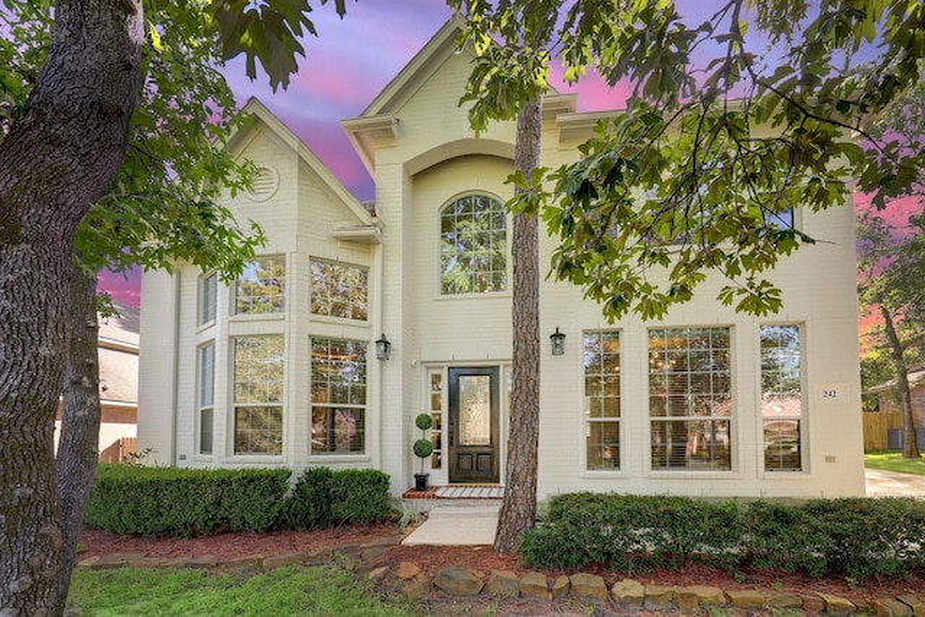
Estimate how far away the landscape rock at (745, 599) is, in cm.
476.2
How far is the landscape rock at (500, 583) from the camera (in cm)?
508.6
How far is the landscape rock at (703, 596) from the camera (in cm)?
478.5
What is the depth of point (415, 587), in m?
5.131
